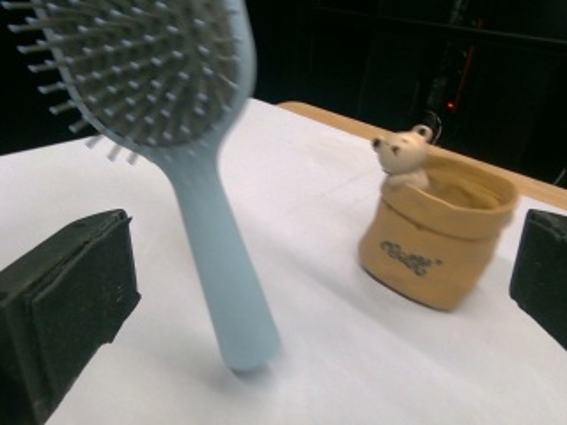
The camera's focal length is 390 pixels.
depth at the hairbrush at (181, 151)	14.7 centimeters
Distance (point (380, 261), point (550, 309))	17.4 centimeters
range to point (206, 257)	16.9 centimeters
